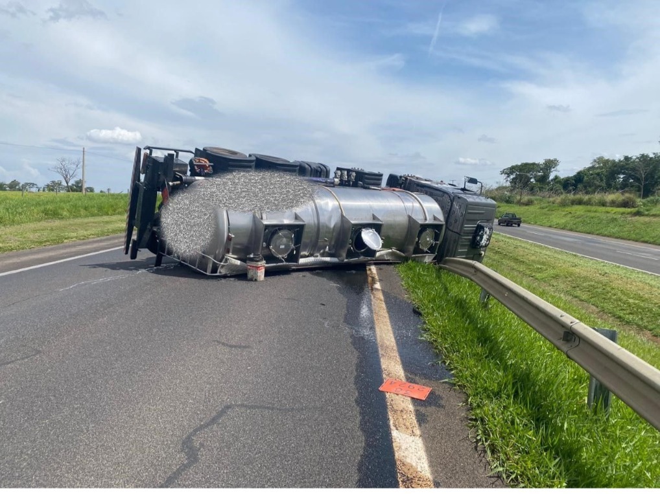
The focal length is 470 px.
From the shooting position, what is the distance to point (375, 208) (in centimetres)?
934

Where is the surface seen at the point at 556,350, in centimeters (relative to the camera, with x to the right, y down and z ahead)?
(233, 107, 487)

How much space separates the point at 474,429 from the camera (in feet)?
10.4

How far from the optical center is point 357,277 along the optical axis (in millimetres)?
9078

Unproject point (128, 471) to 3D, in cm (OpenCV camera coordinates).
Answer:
(-106, 118, 249)

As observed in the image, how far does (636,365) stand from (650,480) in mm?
597

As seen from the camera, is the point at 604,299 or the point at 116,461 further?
the point at 604,299

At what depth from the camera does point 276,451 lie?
2760 mm

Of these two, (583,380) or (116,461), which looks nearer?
(116,461)

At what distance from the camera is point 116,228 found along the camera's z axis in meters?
17.6

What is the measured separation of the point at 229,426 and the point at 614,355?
2408 mm

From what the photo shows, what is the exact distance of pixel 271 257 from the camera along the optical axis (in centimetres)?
823

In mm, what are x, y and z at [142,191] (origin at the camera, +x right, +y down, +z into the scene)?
(-3175, -943, 8023)

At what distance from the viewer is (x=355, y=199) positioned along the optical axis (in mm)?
9133

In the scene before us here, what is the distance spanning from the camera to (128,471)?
2.49 m

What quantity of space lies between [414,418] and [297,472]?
1.06 meters

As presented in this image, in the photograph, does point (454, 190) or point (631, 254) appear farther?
point (631, 254)

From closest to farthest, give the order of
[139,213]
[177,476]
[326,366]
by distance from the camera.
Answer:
[177,476]
[326,366]
[139,213]

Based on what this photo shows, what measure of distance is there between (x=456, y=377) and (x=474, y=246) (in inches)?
293

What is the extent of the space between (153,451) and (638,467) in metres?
2.72

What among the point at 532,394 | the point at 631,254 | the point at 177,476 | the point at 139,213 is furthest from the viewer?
the point at 631,254

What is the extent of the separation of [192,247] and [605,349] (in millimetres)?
6443

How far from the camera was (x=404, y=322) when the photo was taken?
5.90 metres
